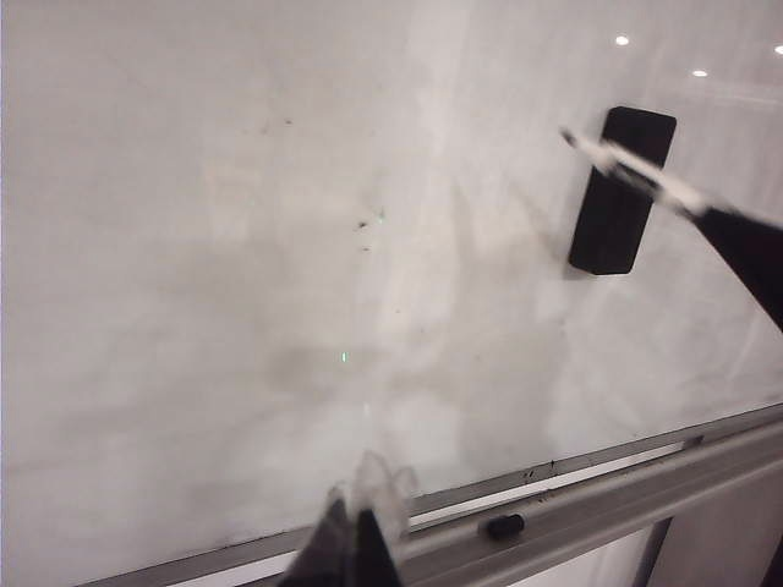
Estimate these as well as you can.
The straight-line distance between the gripper tips and the whiteboard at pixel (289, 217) is 23.1cm.
With respect to the fingers, the black eraser at pixel (613, 214) is located on the right.
The depth of the black eraser at pixel (613, 214) is 42.3cm.
